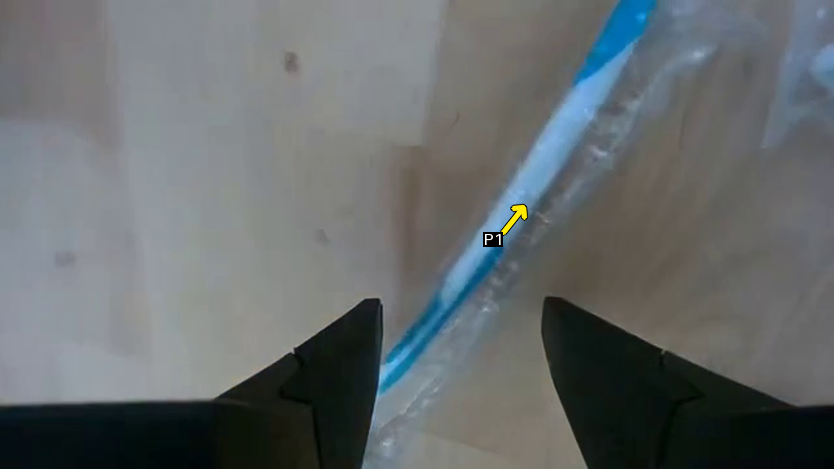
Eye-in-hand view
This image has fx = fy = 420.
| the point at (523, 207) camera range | 4 in. |
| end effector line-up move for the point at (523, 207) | Right: 1 in, up: 1 in. |
